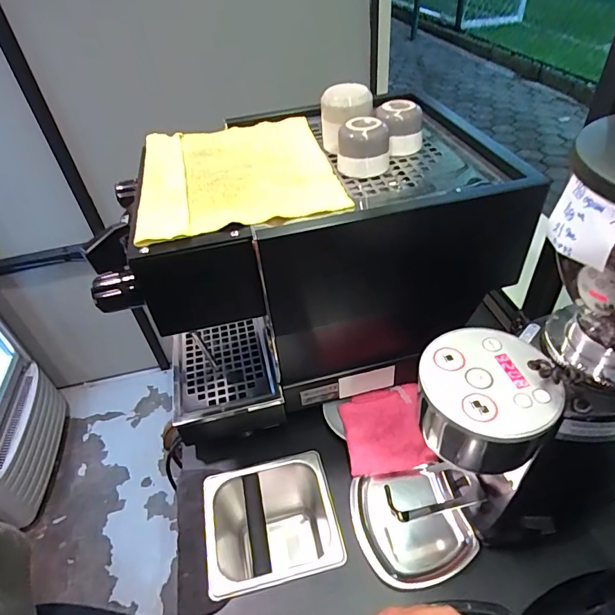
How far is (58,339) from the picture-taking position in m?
1.733

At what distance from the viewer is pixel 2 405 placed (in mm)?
1529

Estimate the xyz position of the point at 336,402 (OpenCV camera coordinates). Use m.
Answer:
(0.047, 0.153, 0.695)

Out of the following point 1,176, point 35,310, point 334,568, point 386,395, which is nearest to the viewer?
point 334,568

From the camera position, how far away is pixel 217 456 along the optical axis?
2.220 ft

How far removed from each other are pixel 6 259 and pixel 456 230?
4.961 feet

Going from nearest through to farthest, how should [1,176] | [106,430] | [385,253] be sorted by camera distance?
[385,253] → [1,176] → [106,430]

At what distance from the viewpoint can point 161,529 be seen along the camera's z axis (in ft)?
4.929

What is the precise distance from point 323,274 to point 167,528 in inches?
54.74

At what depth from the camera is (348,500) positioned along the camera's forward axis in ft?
1.990

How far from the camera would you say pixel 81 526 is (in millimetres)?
1534

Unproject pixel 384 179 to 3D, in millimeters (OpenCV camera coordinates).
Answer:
(93, -155, 522)

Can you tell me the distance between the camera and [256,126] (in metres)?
0.673

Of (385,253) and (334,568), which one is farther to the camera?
(334,568)

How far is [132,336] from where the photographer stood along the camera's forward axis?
1.810 metres

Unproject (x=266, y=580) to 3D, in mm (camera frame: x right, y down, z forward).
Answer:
(-51, 340, 536)

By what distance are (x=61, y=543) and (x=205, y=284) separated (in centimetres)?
153.1

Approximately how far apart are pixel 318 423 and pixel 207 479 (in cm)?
18.5

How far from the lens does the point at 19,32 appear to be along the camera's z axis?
948mm

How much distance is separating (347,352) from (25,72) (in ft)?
3.509

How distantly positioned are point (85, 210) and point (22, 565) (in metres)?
1.214

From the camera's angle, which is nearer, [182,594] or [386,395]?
[182,594]
